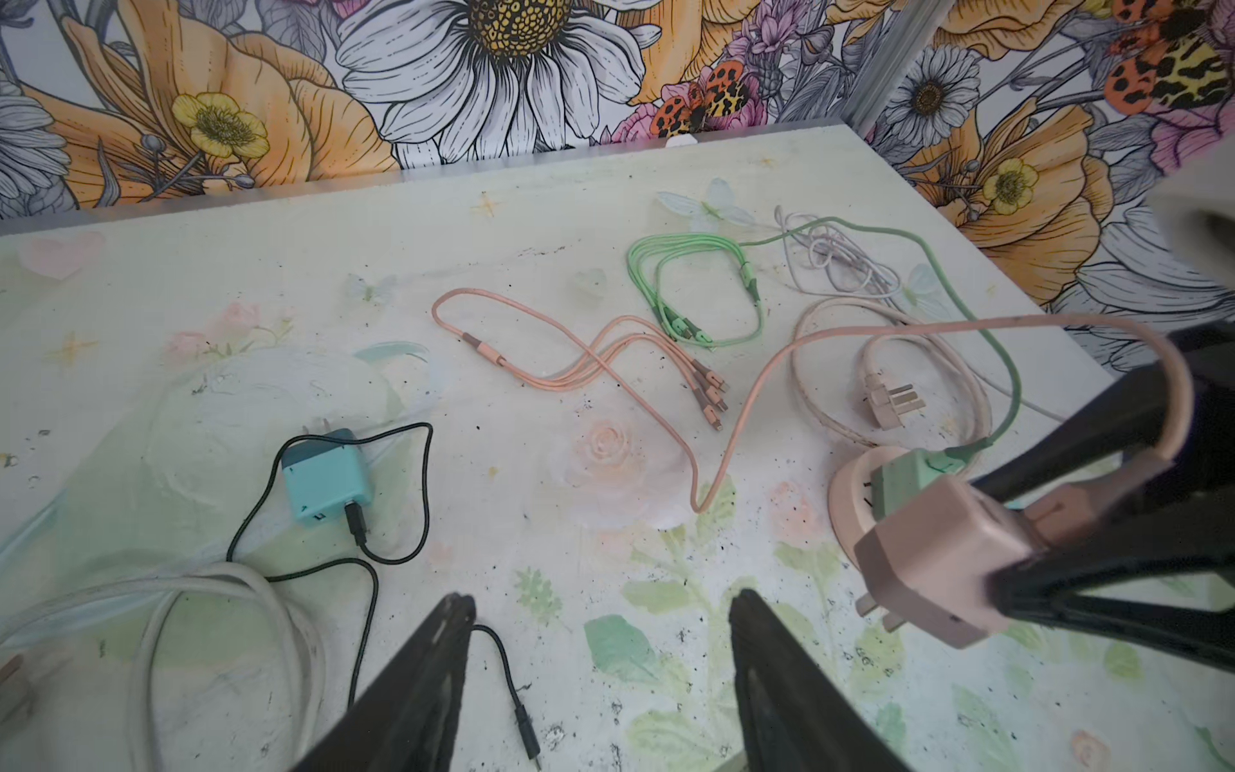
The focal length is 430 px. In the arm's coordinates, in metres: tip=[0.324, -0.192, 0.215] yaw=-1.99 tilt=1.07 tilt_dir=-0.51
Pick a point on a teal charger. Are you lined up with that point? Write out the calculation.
Teal charger: pixel (327, 478)
Spot straight below the gripper: (546, 664)
Offset right in the picture ≈ -0.141 m
Offset up in the picture ≈ 0.091 m
Picture right, in the arm's axes = (cos(yaw), sin(yaw)) = (cos(-1.99), sin(-1.99)) = (-0.407, -0.913)
Picture up, in the arm's axes = (-sin(yaw), cos(yaw)) = (0.913, -0.407)
Move = offset right × picture right + offset up × picture up = -0.141 × (-0.407, -0.913) + 0.091 × (0.913, -0.407) = (0.140, 0.092) m
Target = tip + move = (0.324, -0.192) + (0.140, 0.092) = (0.464, -0.100) m
Distance to move = √(0.140² + 0.092²) = 0.168 m
Lined up (within 0.02 m)? 0.168 ≥ 0.02, so no
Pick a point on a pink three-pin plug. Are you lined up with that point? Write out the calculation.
Pink three-pin plug: pixel (893, 404)
Spot straight below the gripper: (546, 664)
Offset right in the picture ≈ 0.283 m
Offset up in the picture ≈ 0.172 m
Picture right, in the arm's axes = (cos(yaw), sin(yaw)) = (cos(-1.99), sin(-1.99)) = (-0.407, -0.913)
Picture up, in the arm's axes = (-sin(yaw), cos(yaw)) = (0.913, -0.407)
Move = offset right × picture right + offset up × picture up = 0.283 × (-0.407, -0.913) + 0.172 × (0.913, -0.407) = (0.042, -0.328) m
Target = tip + move = (0.324, -0.192) + (0.042, -0.328) = (0.366, -0.520) m
Distance to move = √(0.042² + (-0.328)²) = 0.331 m
Lined up (within 0.02 m)? 0.331 ≥ 0.02, so no
